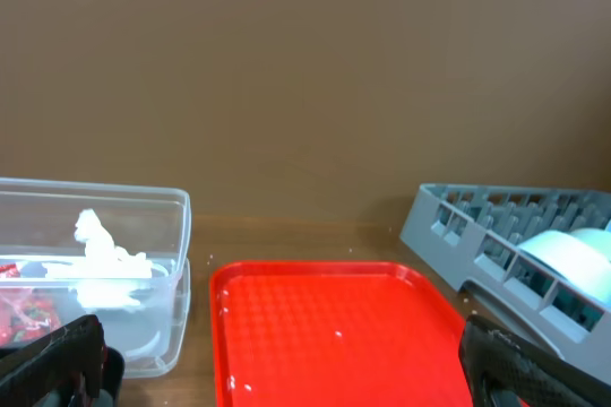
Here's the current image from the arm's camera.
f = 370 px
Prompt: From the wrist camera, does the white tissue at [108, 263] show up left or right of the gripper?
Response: left

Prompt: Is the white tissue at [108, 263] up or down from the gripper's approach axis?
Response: Down.

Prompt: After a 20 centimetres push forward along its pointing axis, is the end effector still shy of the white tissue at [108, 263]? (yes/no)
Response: Yes.

